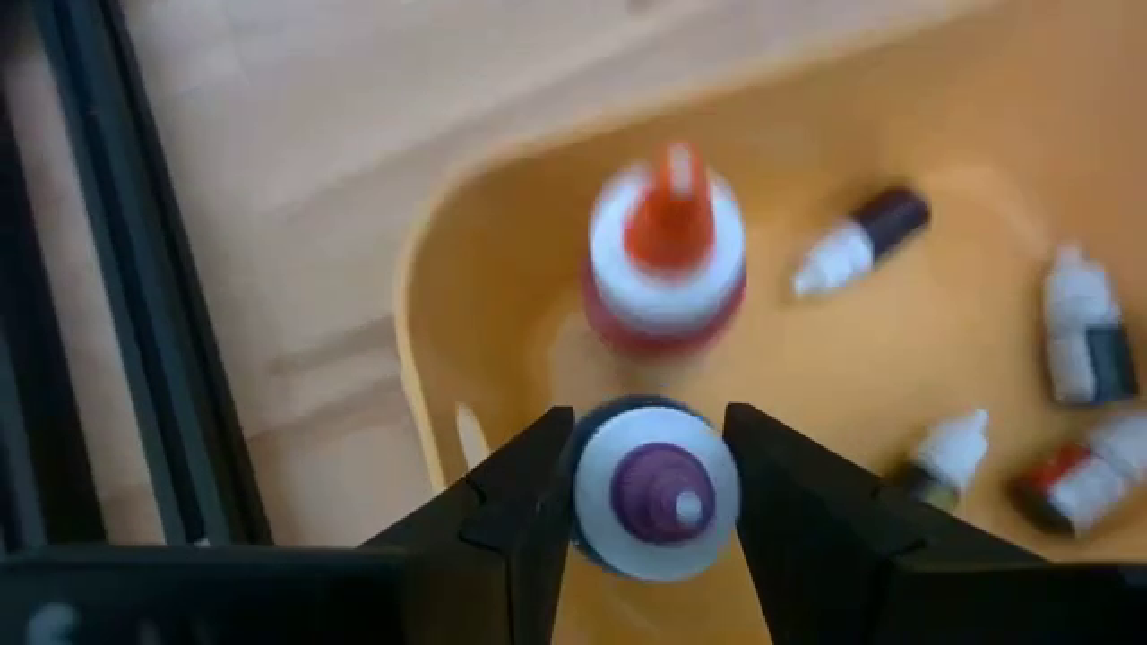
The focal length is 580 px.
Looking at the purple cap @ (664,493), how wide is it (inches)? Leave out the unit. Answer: 0.6
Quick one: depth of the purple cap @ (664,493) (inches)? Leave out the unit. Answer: 3.2
